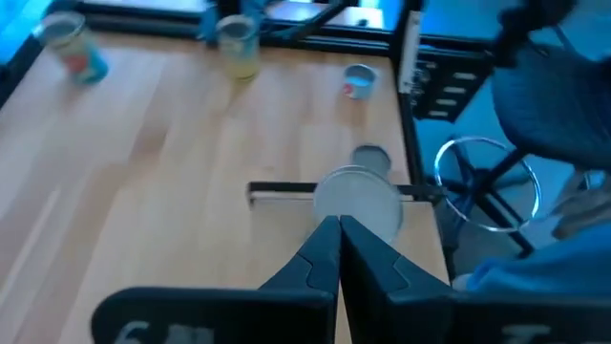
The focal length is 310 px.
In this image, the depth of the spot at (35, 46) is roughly 60.6 centimeters.
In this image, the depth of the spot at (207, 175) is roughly 50.7 centimeters.
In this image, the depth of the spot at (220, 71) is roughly 62.8 centimeters.
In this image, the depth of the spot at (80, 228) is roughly 44.4 centimeters.
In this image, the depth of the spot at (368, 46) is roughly 69.0 centimeters.
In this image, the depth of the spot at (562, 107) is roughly 89.9 centimeters.
